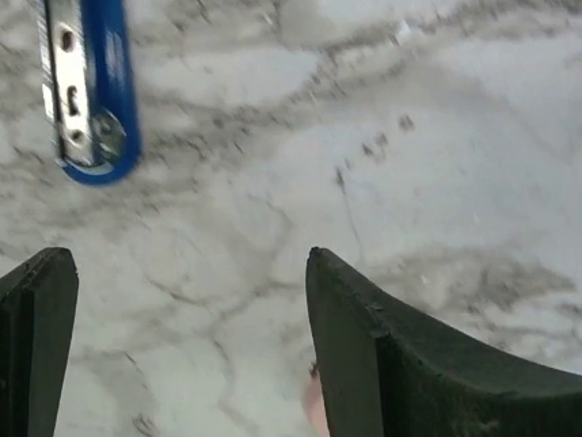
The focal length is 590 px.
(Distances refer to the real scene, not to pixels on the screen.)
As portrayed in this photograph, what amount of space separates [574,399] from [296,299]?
22.5cm

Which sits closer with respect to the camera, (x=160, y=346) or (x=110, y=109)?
(x=110, y=109)

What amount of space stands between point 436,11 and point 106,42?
0.446 ft

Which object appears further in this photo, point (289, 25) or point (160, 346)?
point (160, 346)

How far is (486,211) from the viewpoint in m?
0.263

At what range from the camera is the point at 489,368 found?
78 mm

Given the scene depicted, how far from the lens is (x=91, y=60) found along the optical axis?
8.90 inches

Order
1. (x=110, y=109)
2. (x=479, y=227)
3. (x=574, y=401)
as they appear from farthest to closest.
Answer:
(x=479, y=227) > (x=110, y=109) > (x=574, y=401)

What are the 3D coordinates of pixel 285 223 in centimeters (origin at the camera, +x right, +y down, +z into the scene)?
(-0.3, 0.2, 26.1)

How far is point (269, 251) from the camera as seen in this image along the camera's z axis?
264mm

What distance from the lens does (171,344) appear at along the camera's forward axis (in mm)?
272

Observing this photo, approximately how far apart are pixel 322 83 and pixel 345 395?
165 mm

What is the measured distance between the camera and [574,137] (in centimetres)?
25.8

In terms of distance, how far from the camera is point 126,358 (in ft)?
0.896

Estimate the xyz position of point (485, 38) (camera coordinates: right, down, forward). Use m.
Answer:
(0.078, -0.073, 0.248)

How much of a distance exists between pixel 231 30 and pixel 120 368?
0.536 feet

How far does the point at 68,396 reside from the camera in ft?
0.908

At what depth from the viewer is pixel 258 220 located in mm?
261

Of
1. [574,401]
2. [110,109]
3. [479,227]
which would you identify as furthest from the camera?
[479,227]

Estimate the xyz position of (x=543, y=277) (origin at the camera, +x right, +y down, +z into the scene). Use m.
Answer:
(0.107, 0.025, 0.271)

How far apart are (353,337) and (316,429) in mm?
197

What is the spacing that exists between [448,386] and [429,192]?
0.658 ft

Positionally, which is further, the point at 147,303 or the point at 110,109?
the point at 147,303
